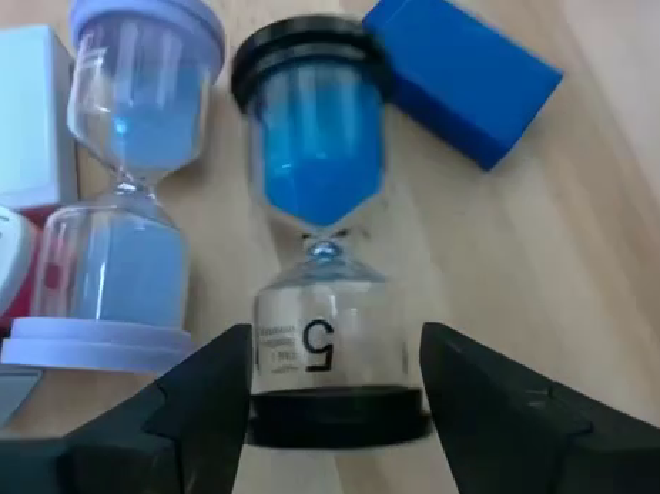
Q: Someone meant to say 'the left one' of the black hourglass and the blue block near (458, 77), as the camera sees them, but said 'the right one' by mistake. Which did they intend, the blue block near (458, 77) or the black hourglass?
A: the black hourglass
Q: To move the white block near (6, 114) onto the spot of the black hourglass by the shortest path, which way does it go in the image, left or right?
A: right
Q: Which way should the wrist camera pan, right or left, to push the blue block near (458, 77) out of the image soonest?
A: left
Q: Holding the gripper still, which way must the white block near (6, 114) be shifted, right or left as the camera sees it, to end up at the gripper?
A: right
